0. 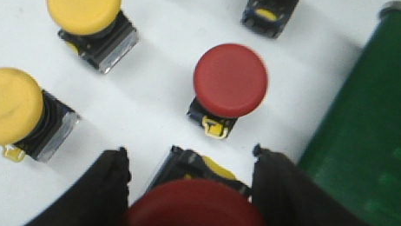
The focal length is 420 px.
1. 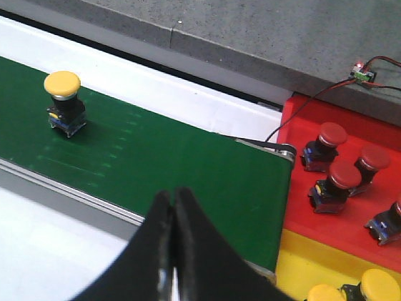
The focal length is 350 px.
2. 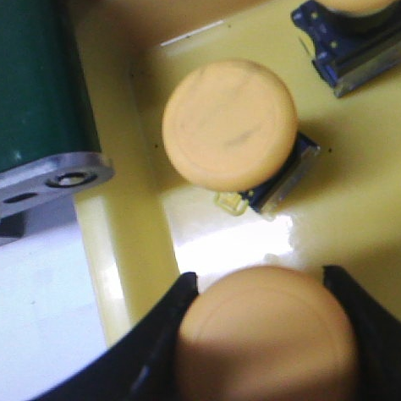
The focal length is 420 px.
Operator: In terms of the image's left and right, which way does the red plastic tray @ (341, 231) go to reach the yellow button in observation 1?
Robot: left
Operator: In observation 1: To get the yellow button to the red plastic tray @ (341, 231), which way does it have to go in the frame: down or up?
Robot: down
